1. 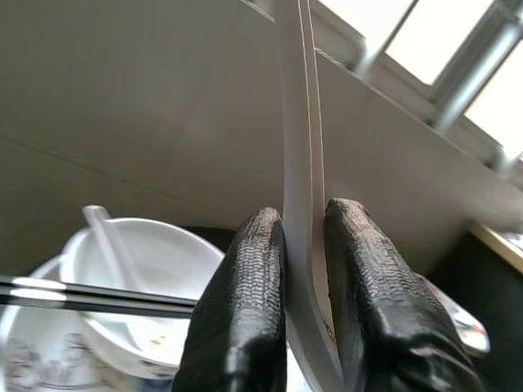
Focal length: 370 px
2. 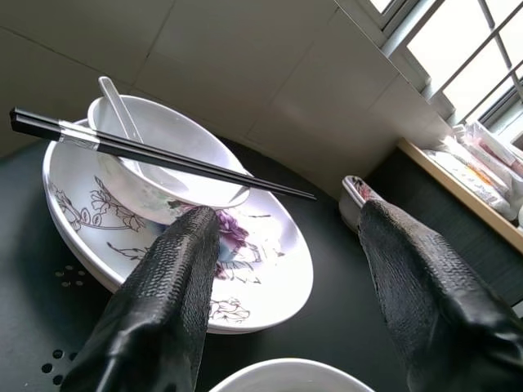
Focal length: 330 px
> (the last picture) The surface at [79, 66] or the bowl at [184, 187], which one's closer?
bowl at [184, 187]
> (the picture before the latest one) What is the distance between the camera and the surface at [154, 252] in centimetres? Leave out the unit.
29.5
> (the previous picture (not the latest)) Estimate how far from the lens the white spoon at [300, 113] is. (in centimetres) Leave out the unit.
9.0
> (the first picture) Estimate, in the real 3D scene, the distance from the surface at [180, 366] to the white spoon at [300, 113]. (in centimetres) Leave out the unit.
6.1
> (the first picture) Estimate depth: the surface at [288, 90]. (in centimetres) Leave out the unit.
9.1
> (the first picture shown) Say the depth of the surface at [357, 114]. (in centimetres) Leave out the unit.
47.1
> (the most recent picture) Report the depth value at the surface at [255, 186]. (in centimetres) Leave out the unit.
27.3
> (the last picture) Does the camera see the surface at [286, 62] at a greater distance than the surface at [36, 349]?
Yes
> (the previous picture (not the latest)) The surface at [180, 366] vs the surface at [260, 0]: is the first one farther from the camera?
No
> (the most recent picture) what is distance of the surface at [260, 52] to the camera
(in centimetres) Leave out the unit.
44.5
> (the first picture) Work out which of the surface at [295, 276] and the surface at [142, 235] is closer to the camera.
surface at [295, 276]
